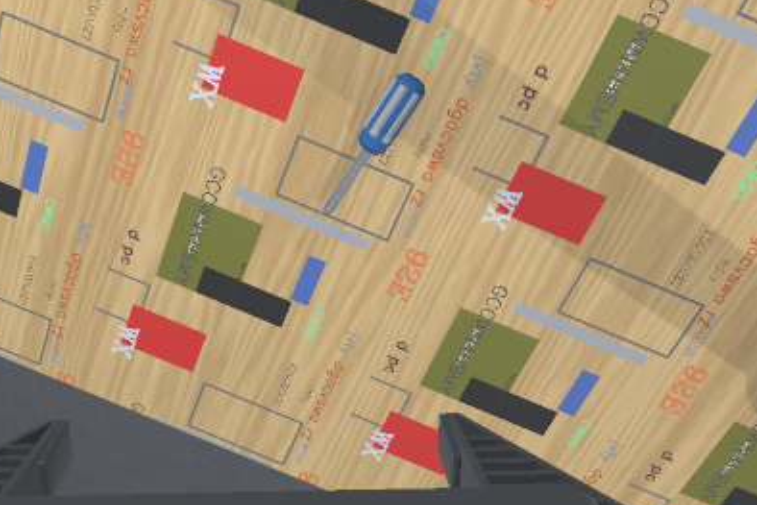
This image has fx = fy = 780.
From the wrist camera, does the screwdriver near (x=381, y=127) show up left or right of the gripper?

right

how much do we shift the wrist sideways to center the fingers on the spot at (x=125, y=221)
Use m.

0.100 left

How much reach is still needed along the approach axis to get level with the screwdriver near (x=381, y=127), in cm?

28.6

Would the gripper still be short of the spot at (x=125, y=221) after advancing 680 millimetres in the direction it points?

No

